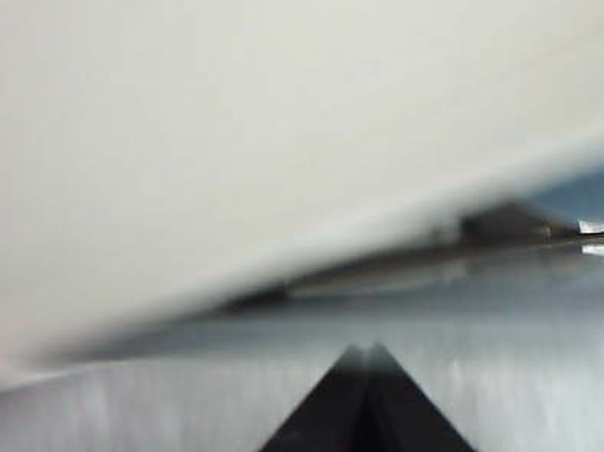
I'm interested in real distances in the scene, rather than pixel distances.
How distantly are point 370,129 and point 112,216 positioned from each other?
5.3 cm

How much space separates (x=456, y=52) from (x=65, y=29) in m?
0.080

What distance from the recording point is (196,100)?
13.2 cm

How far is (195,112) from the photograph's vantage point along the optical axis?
0.132 meters

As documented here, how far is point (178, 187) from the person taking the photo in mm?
132

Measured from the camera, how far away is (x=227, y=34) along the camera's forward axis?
130mm

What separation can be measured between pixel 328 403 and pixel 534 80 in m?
0.058

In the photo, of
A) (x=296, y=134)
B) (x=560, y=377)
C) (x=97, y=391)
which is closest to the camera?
(x=296, y=134)

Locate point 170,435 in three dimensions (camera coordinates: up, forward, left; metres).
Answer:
(-0.067, 0.233, 0.042)

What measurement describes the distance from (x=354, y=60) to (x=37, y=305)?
0.256ft

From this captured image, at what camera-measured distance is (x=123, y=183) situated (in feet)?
0.447

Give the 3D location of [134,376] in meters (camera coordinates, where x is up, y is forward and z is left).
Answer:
(-0.047, 0.229, 0.053)

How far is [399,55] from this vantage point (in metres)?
0.115

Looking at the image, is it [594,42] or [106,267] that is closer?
[594,42]

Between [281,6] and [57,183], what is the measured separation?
56 millimetres

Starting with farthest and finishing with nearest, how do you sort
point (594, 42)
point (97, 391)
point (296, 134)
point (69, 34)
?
1. point (97, 391)
2. point (69, 34)
3. point (296, 134)
4. point (594, 42)

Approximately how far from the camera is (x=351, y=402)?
100mm

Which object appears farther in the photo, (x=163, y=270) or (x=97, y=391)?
(x=97, y=391)

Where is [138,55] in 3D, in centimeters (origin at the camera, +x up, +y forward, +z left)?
(3.3, 13.7, 3.1)

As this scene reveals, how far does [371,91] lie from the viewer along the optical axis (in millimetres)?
117

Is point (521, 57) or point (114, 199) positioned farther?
point (114, 199)

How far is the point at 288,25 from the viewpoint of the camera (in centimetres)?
12.5
